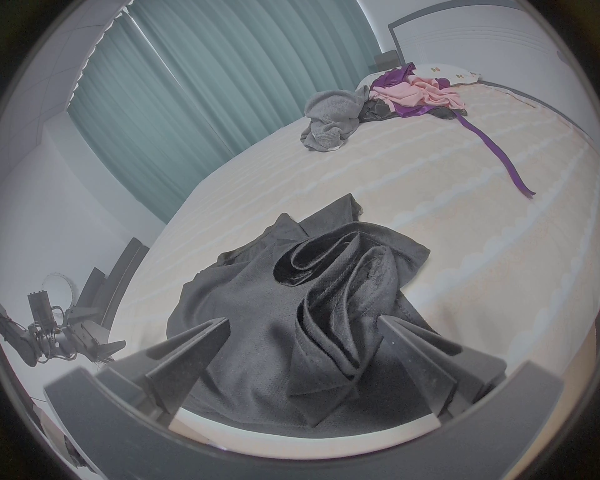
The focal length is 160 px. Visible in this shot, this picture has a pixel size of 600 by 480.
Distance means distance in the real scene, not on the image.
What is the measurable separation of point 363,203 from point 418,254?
0.103 metres

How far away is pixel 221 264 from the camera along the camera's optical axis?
218 millimetres

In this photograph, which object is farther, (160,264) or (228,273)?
(160,264)

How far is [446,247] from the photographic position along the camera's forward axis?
0.363ft

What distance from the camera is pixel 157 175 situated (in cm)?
151.4

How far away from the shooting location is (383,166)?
0.713 feet

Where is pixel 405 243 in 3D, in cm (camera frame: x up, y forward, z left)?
(-0.3, 10.8, -7.8)

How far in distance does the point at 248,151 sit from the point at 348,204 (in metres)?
1.127

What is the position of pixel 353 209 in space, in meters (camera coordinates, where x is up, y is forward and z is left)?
(0.034, 0.173, -0.060)

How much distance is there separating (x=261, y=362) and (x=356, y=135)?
1.477 feet

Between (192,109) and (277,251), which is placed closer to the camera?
(277,251)

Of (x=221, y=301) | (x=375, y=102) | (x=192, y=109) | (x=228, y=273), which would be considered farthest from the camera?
(x=192, y=109)

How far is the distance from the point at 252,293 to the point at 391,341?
13.0 centimetres

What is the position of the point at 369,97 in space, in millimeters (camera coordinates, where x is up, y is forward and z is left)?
(428, 365, -209)

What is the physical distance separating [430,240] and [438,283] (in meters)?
0.042

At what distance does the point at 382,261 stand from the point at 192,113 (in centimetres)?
191.9

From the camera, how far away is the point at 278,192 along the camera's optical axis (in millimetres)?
318

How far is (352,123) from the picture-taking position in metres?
0.362

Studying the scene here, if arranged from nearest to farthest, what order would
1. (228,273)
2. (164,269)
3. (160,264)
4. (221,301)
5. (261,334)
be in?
(261,334), (221,301), (228,273), (164,269), (160,264)

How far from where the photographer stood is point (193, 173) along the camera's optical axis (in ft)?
5.203

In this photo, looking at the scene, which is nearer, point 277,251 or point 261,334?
point 261,334

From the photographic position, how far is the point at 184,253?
1.247 ft

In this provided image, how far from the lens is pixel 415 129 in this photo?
0.248 meters
